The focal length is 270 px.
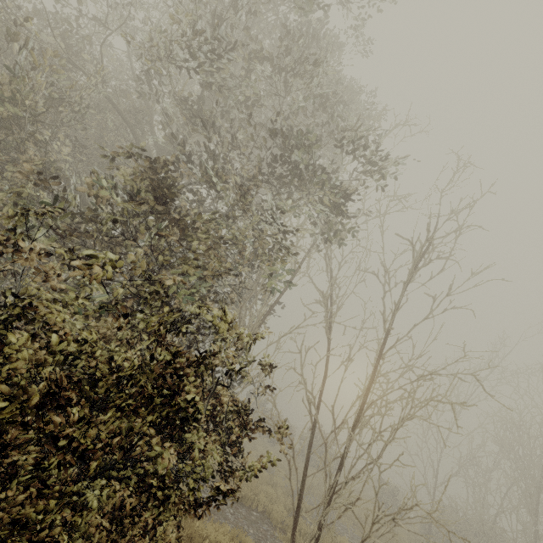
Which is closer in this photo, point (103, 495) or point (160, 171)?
point (103, 495)

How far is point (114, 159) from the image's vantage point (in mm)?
4965

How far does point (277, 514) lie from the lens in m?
10.2

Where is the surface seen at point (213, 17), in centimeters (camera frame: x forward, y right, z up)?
(712, -153, 667)

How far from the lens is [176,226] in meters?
5.17

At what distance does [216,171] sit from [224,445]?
5171 millimetres

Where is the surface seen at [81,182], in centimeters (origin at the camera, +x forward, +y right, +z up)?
(816, -570, 266)

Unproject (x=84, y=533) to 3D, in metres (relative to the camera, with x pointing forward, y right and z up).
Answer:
(3.22, -2.22, -3.10)

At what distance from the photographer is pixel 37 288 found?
2.85 metres

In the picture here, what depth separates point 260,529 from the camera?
9.27 metres

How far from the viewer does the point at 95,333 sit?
2.34 metres

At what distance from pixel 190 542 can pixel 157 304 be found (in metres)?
5.86

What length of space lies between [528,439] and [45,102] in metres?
27.0

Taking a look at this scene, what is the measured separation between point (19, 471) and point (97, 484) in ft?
2.31

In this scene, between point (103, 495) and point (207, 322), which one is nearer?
point (103, 495)

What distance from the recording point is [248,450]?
62.2 ft

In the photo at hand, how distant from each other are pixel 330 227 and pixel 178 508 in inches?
249

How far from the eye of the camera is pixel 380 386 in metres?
7.17

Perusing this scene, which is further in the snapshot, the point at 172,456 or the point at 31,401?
the point at 172,456

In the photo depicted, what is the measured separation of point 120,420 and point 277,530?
11.1m

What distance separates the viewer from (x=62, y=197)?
16.9 feet

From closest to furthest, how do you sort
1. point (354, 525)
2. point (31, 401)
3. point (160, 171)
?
point (31, 401) < point (160, 171) < point (354, 525)

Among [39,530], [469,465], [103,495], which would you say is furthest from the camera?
[469,465]
